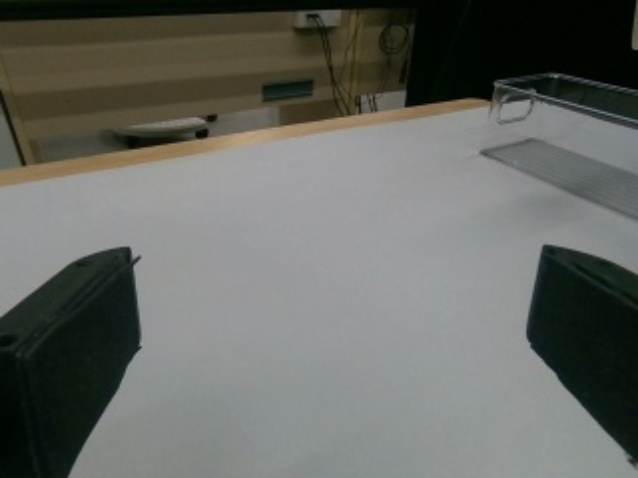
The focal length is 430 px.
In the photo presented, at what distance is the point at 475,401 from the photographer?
201 mm

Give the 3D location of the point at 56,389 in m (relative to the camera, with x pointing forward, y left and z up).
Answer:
(0.061, 0.039, -0.023)

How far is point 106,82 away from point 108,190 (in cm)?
111.9

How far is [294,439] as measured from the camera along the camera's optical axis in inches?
7.02

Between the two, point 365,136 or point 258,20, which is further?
point 258,20

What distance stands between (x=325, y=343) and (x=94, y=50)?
4.352ft

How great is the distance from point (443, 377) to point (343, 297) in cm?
7.1

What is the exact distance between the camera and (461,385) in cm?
20.9

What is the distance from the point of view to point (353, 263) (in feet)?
0.937

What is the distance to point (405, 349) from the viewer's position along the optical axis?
0.225 meters

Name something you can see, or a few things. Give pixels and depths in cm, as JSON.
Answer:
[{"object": "tray", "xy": [603, 140], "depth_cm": 37.4}]

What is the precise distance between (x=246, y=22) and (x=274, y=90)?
0.255 metres

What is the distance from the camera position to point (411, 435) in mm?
184

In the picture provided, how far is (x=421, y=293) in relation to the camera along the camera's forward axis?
265 millimetres

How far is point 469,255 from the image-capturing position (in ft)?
0.996

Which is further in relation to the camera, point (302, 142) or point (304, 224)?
point (302, 142)

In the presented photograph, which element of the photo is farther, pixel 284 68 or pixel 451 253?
pixel 284 68

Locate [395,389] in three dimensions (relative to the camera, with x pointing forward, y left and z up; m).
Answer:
(0.204, -0.035, -0.070)
